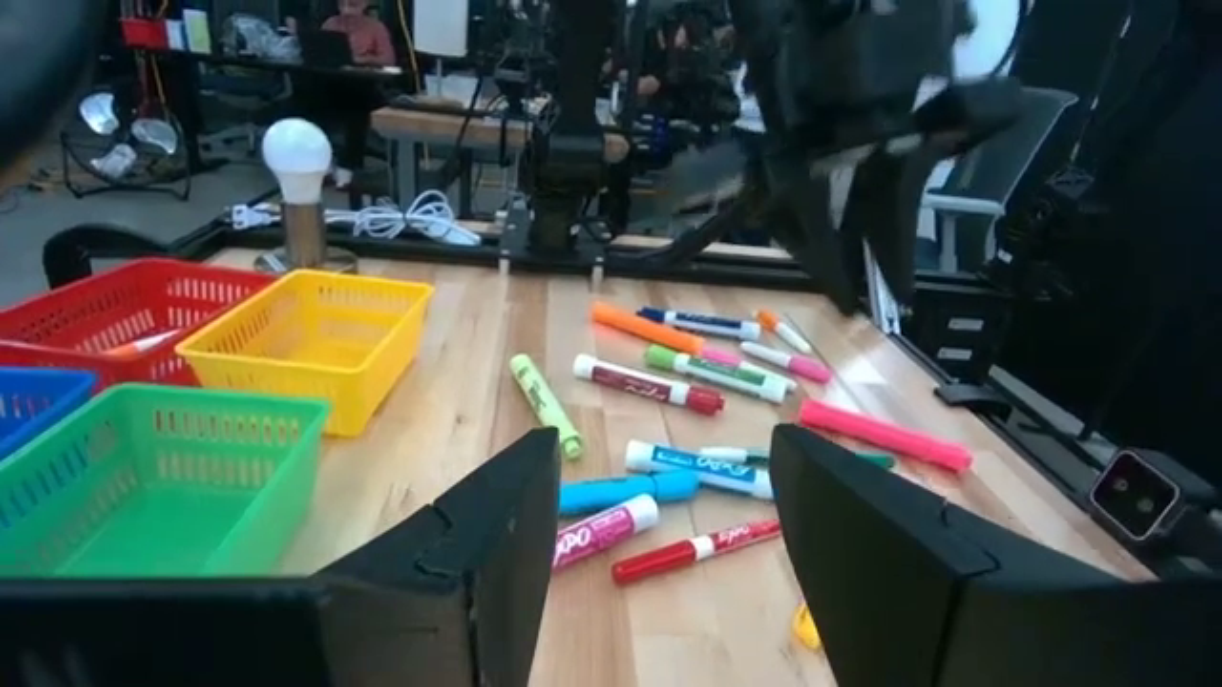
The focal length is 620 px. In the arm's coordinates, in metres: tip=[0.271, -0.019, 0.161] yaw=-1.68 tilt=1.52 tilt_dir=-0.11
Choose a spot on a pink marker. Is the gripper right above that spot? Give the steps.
Pink marker: pixel (587, 537)
Spot straight below the gripper: below the image
Gap right in the image ≈ -0.015 m
Gap up in the image ≈ 0.162 m
Image right, in the arm's axes = (cos(yaw), sin(yaw)) = (cos(-1.68), sin(-1.68)) = (-0.109, -0.994)
Image up, in the arm's axes = (-sin(yaw), cos(yaw)) = (0.994, -0.109)
Move = gap right * image right + gap up * image up = -0.015 * (-0.109, -0.994) + 0.162 * (0.994, -0.109) = (0.163, -0.003) m
Target = tip + move = (0.271, -0.019) + (0.163, -0.003) = (0.434, -0.022) m
Distance to move = sqrt(0.163^2 + (-0.003)^2) = 0.163 m
Lined up (within 0.02 m)? 0.163 >= 0.02, so no
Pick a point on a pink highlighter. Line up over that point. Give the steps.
Pink highlighter: pixel (905, 441)
Spot straight below the gripper: below the image
Gap right in the image ≈ 0.211 m
Gap up in the image ≈ 0.295 m
Image right, in the arm's axes = (cos(yaw), sin(yaw)) = (cos(-1.68), sin(-1.68)) = (-0.109, -0.994)
Image up, in the arm's axes = (-sin(yaw), cos(yaw)) = (0.994, -0.109)
Move = gap right * image right + gap up * image up = 0.211 * (-0.109, -0.994) + 0.295 * (0.994, -0.109) = (0.270, -0.242) m
Target = tip + move = (0.271, -0.019) + (0.270, -0.242) = (0.541, -0.261) m
Distance to move = sqrt(0.270^2 + (-0.242)^2) = 0.363 m
Already lined up (within 0.02 m)? 0.363 >= 0.02, so no
